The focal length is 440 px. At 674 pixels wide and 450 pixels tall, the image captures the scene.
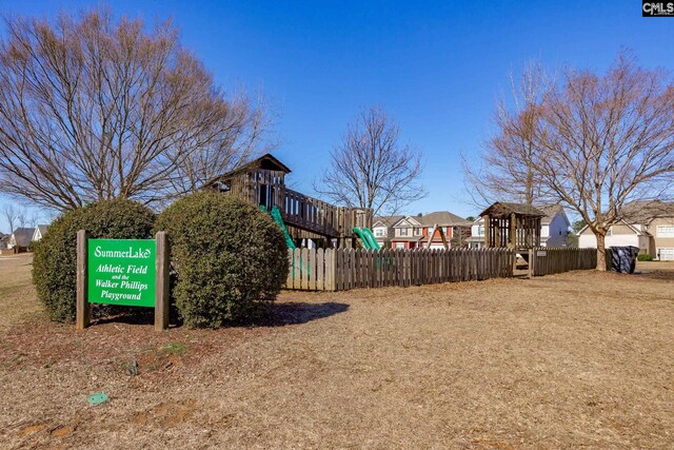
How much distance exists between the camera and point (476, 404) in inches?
147

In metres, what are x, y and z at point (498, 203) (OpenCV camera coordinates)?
(7.65, -1.00, 20.70)

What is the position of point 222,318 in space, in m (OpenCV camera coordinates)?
(-1.63, 1.34, 6.24)

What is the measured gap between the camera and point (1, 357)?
5090mm

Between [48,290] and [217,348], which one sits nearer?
[217,348]

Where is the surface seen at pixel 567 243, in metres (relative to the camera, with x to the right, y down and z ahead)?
(28.28, 2.33, 53.78)

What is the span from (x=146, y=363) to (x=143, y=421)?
149cm

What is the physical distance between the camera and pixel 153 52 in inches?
544

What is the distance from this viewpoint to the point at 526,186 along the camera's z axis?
2019 centimetres

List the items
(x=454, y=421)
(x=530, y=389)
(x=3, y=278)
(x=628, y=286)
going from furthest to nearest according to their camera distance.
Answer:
(x=3, y=278), (x=628, y=286), (x=530, y=389), (x=454, y=421)

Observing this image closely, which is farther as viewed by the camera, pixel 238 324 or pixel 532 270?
pixel 532 270

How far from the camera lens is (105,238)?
6820mm

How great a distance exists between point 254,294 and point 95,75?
35.7 feet

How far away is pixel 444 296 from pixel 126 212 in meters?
7.28

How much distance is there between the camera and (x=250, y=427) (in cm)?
333

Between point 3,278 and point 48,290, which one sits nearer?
point 48,290

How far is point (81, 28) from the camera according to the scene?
13.1m

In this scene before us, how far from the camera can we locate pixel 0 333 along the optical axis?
6301mm

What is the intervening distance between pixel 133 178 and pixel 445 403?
1412 centimetres

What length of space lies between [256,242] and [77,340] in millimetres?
2645

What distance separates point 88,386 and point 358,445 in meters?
2.82

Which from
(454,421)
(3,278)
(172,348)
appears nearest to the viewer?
(454,421)

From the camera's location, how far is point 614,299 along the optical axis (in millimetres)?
10500
